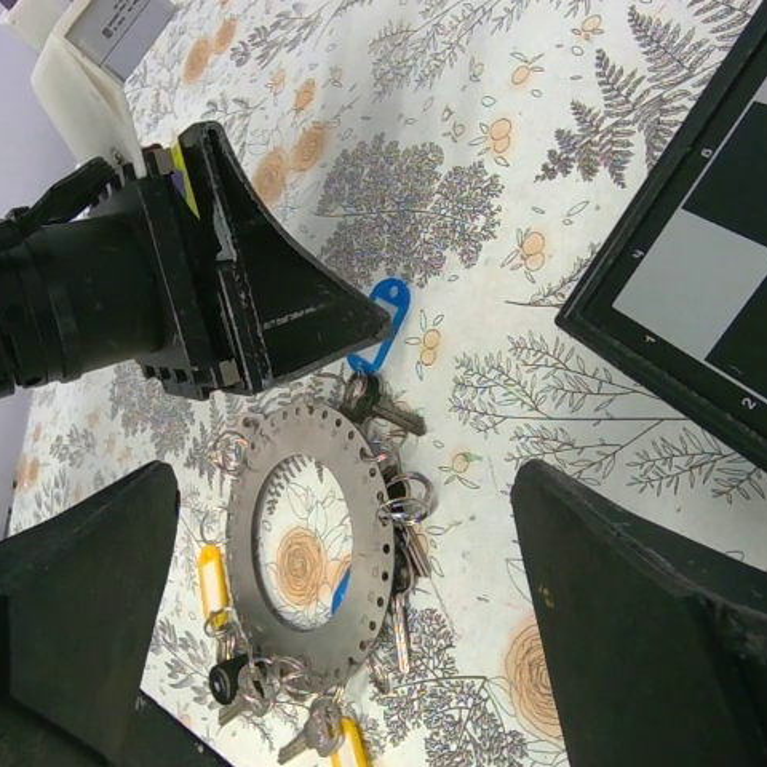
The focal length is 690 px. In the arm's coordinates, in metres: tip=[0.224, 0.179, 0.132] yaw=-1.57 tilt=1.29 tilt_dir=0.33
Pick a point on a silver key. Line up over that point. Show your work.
Silver key: pixel (320, 735)
Where the gripper would land: (630, 512)
Error right in the picture ≈ -0.157 m
Error up in the picture ≈ -0.092 m
Picture right, in the arm's axes = (cos(yaw), sin(yaw)) = (cos(-1.57), sin(-1.57)) = (0.001, -1.000)
Picture up, in the arm's axes = (-sin(yaw), cos(yaw)) = (1.000, 0.001)
Move = error right × picture right + error up × picture up = -0.157 × (0.001, -1.000) + (-0.092) × (1.000, 0.001) = (-0.092, 0.157) m
New position = tip + move = (0.224, 0.179) + (-0.092, 0.157) = (0.132, 0.336) m
Length of the move = √((-0.092)² + 0.157²) = 0.182 m
Lined up to begin with (within 0.02 m)? 0.182 ≥ 0.02, so no
